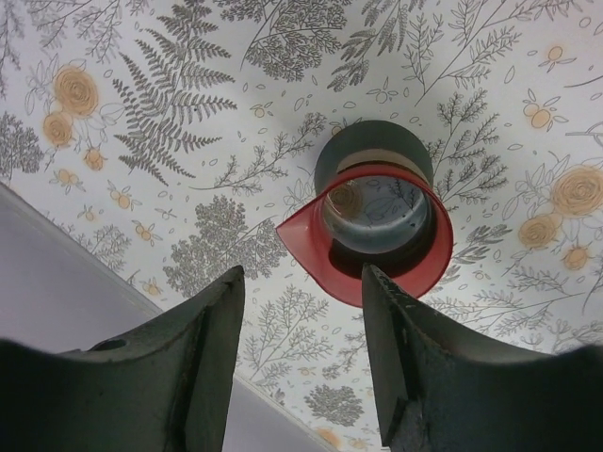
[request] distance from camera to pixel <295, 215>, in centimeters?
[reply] 18.0 cm
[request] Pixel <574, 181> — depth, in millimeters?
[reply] 273 mm
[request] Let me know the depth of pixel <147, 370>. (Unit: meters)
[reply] 0.059 m
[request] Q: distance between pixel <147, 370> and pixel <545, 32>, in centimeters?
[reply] 30.0 cm
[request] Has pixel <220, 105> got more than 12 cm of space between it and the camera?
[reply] yep
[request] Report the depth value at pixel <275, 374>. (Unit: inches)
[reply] 15.3 in
